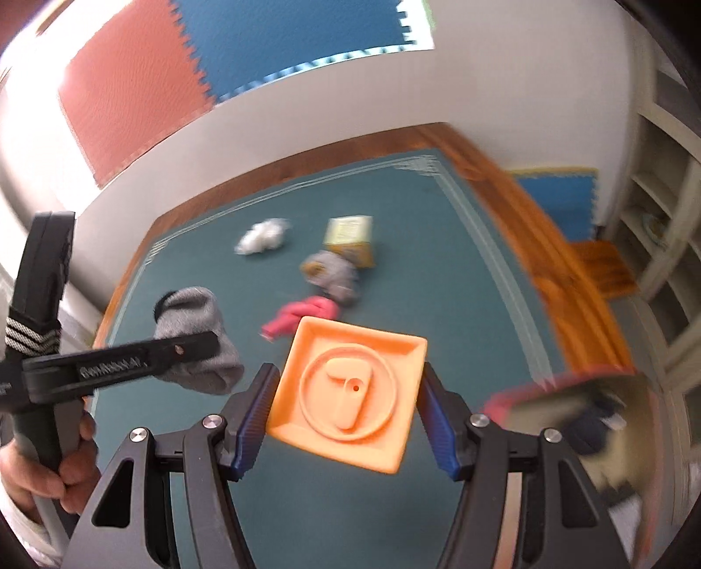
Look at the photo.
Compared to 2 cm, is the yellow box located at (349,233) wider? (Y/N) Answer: Y
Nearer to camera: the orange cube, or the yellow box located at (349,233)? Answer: orange cube
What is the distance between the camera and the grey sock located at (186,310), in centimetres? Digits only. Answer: 18.3
